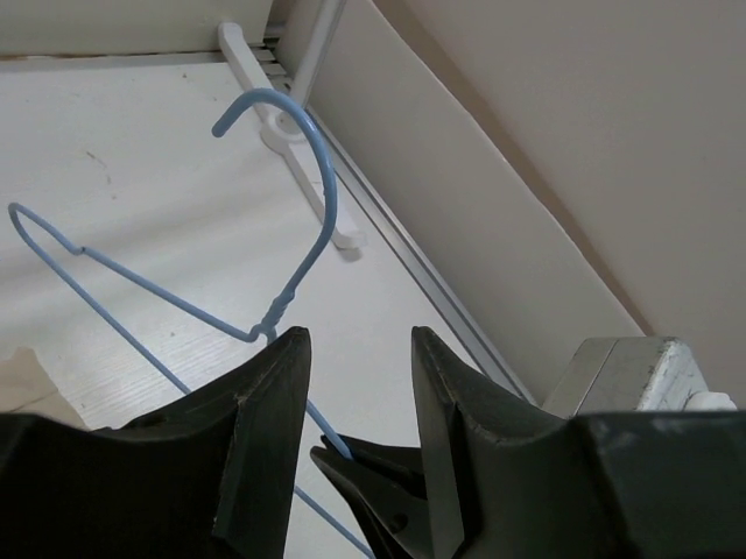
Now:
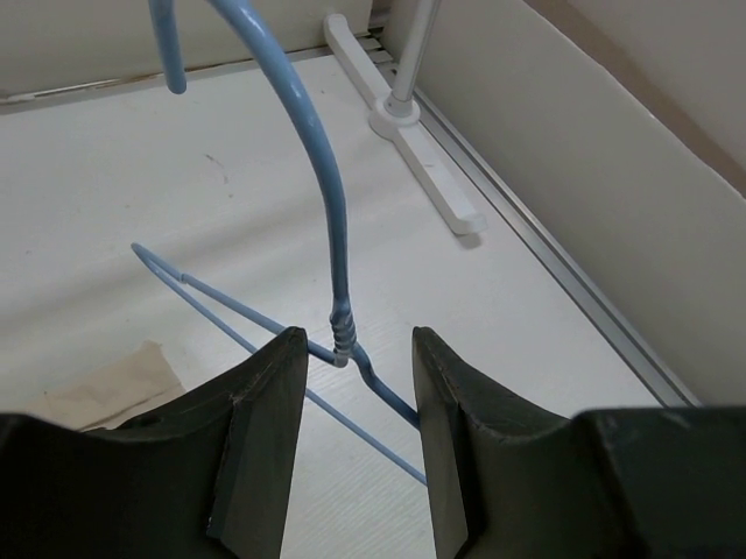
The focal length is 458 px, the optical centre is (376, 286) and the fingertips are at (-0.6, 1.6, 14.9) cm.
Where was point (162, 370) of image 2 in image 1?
[38, 377]
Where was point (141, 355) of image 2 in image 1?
[16, 361]
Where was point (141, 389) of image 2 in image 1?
[16, 396]
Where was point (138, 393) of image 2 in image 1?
[12, 400]
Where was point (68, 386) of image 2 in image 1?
out of view
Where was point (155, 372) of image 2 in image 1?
[30, 378]
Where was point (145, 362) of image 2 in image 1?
[19, 368]
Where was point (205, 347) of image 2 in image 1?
[85, 352]
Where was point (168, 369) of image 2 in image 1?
[44, 375]
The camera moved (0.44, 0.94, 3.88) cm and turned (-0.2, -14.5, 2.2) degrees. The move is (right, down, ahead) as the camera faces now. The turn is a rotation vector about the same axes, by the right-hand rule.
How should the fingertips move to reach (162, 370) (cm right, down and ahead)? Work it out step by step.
Same point in image 1: (38, 377)
Lens distortion: small, but the shift is too small to rely on once the turn is undone
Depth by eye ≈ 30.2 cm
Right of the camera ≈ -14.2 cm
Down from the camera ≈ 5.7 cm
Offset = (right, down, depth) − fingertips = (-14.2, 5.7, 30.2) − (-0.6, 1.6, 14.9) = (-13.6, 4.1, 15.3) cm
Between the fingers? no
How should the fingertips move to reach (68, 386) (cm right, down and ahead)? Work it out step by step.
Same point in image 1: out of view, so can't triangulate
Depth by eye ≈ 27.8 cm
Right of the camera ≈ -19.0 cm
Down from the camera ≈ 6.2 cm
Offset = (right, down, depth) − fingertips = (-19.0, 6.2, 27.8) − (-0.6, 1.6, 14.9) = (-18.4, 4.6, 12.9) cm
Between the fingers? no
